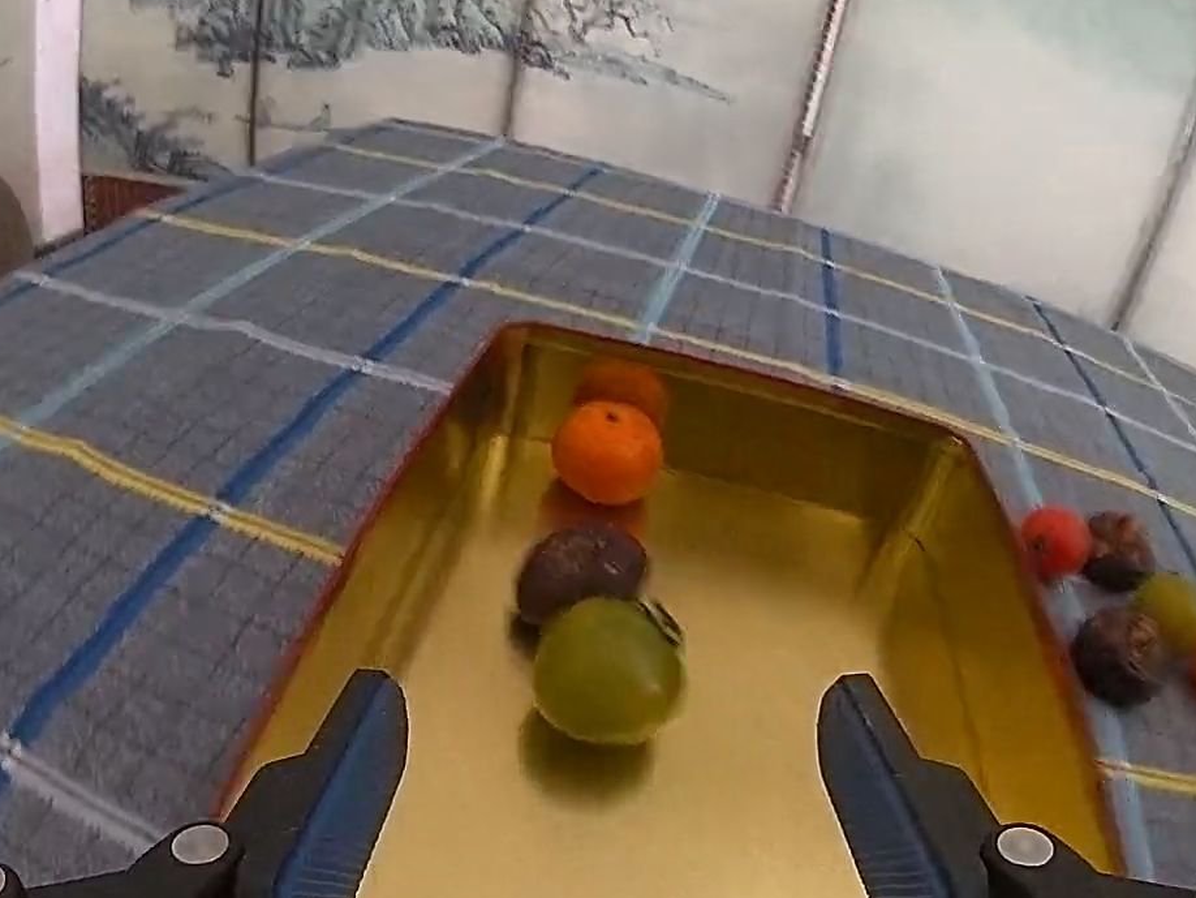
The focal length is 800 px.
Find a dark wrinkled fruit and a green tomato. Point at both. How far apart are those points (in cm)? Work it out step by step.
Dark wrinkled fruit: at (572, 566), depth ≈ 21.5 cm
Green tomato: at (607, 665), depth ≈ 18.2 cm
Gap in the image plane ≈ 2.2 cm
Depth gap = 21.5 − 18.2 = 3.3 cm
Distance = √(gap in the image plane² + depth gap²) = √(2.2² + 3.3²) = 4.0 cm
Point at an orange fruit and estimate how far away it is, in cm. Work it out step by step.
Position in the image: (607, 447)
Edge pixels: (551, 452), (661, 452)
Apparent span = 661 − 551 = 110 px
Real span ≈ 3.7 cm
Distance = focal length × real span ÷ apparent span = 800 × 3.7 ÷ 110 = 26.9 cm
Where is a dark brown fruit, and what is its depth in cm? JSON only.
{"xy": [1122, 559], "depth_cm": 29.2}
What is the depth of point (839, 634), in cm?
24.8
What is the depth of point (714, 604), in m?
0.250
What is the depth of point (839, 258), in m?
0.603
